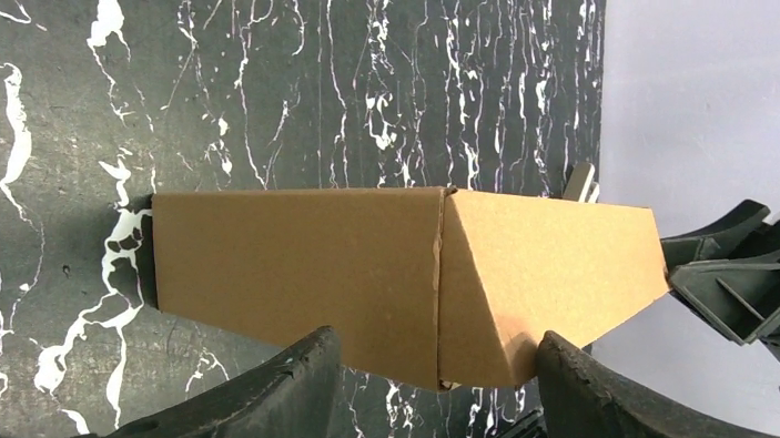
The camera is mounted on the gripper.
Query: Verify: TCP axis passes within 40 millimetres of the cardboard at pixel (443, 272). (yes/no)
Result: Yes.
